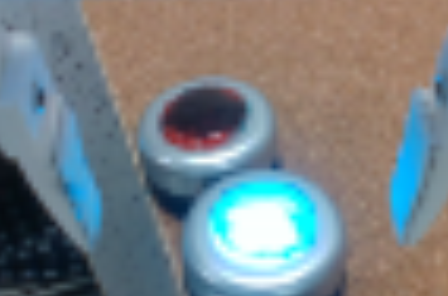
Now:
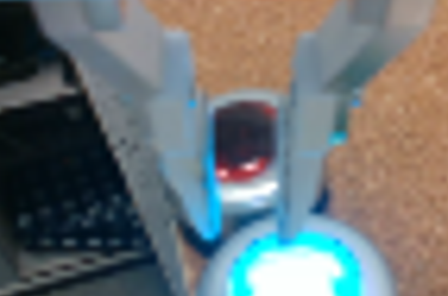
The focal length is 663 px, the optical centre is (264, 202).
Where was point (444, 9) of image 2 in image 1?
[364, 15]
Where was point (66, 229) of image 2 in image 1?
[1, 262]
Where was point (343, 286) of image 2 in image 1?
[301, 220]
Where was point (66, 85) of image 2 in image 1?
out of view
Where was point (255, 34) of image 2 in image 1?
[204, 39]
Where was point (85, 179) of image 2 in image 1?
[17, 212]
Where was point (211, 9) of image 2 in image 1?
[163, 20]
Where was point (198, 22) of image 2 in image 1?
[152, 30]
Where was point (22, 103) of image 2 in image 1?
out of view
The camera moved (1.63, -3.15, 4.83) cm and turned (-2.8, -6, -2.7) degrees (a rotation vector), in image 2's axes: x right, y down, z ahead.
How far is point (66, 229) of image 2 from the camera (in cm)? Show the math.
Same point in image 1: (1, 262)
Lens distortion: small
Corrected for the turn = (1, 262) rotated by (2.8, 6, 2.7) degrees = (77, 218)
Shift in x = 77 - 66 = 11 px
Pixels from centre = 77 - 264 = -187 px
Depth = (focal length * move right - pixels from centre * move ahead) / shift = (663 * 1.63 - (-187) * 4.83) / 11 = (1080.69 - (-903.21)) / 11 = 1983.9 / 11 = 180.4 cm
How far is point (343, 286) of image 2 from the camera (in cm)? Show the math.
Same point in image 1: (301, 220)
Lens distortion: small
Corrected for the turn = (301, 220) rotated by (2.8, 6, 2.7) degrees = (371, 191)
Shift in y = 191 - 286 = -95 px
Pixels from centre = 191 - 202 = -11 px
Depth = (focal length * move down - pixels from centre * move ahead) / shift = (663 * (-3.15) - (-11) * 4.83) / (-95) = (-2088.45 - (-53.13)) / (-95) = -2035.32 / (-95) = 21.4 cm
